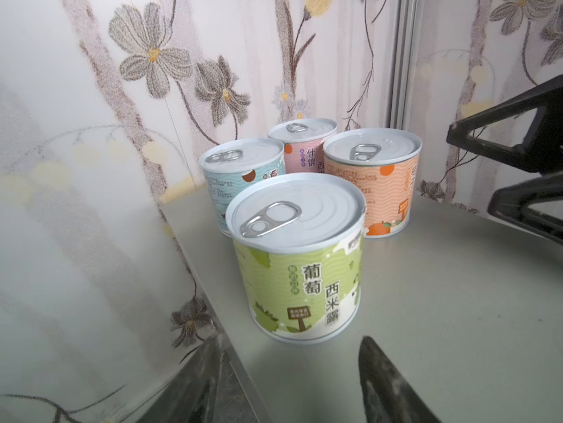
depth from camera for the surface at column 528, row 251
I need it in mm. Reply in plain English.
The surface at column 528, row 251 sits 156 millimetres from the camera.
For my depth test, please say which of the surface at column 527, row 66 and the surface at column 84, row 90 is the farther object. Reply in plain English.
Comparing the surface at column 84, row 90 and the surface at column 527, row 66, the more distant object is the surface at column 527, row 66.
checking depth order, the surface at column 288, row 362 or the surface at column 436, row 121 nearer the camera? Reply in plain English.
Of the surface at column 288, row 362 and the surface at column 436, row 121, the lower depth value goes to the surface at column 288, row 362.
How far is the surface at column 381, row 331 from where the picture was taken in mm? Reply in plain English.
From the viewpoint of this photo, the surface at column 381, row 331 is 128 millimetres away.
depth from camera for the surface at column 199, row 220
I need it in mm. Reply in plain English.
In this image, the depth of the surface at column 199, row 220 is roughly 248 millimetres.
